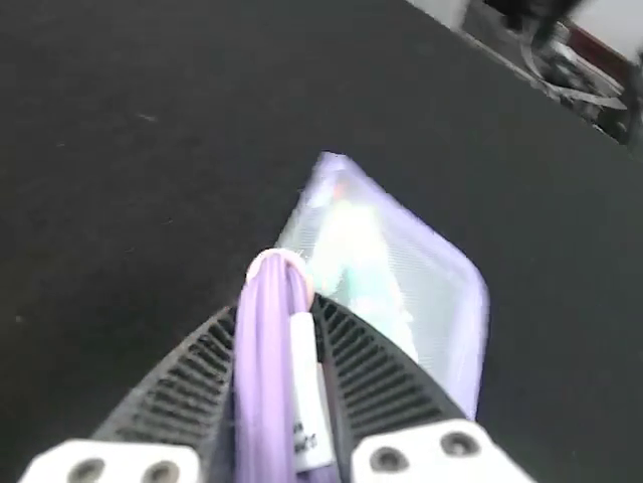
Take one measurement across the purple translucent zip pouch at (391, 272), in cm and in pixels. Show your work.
True size ≈ 14.7 cm
Edge pixels: (301, 197), (484, 350)
Size in pixels = √((484 − 301)² + (350 − 197)²) = 239 px
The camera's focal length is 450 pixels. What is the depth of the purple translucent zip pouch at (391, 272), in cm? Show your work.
Depth = focal length × true size / size in pixels = 450 × 14.7 / 239 = 27.7 cm
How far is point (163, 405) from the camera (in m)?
0.091
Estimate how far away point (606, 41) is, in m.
1.384
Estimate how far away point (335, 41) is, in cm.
34.2
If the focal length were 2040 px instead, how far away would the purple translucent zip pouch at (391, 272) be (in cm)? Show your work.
Depth = focal length × true size / size in pixels = 2040 × 14.7 / 239 = 125.5 cm
